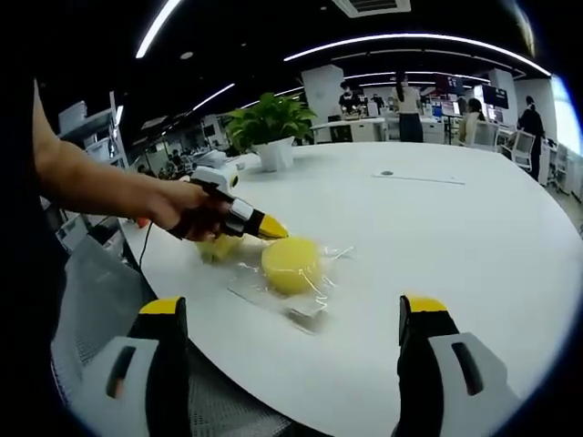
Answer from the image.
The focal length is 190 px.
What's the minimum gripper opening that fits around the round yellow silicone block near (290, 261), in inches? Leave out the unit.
2.9
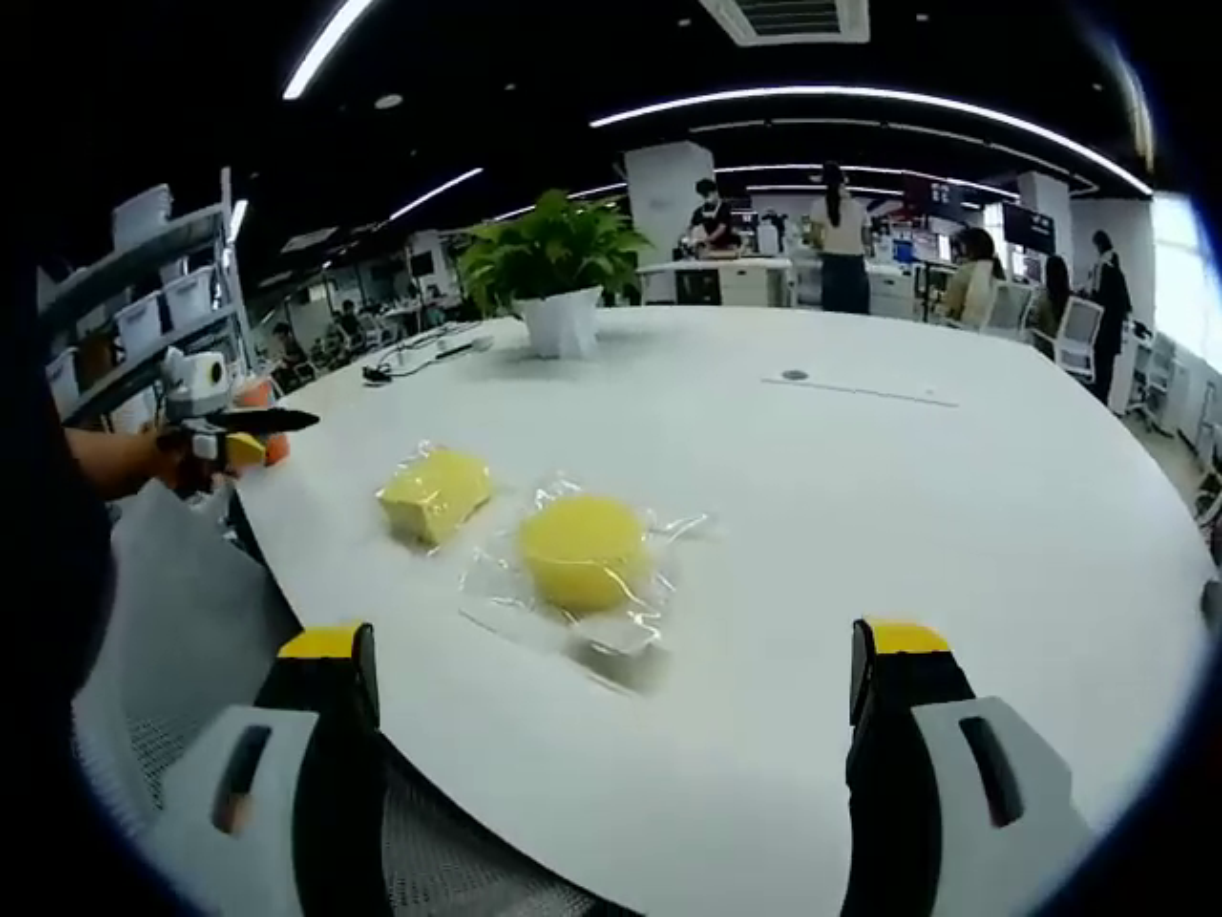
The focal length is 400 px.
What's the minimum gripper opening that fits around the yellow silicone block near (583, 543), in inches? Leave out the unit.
2.8
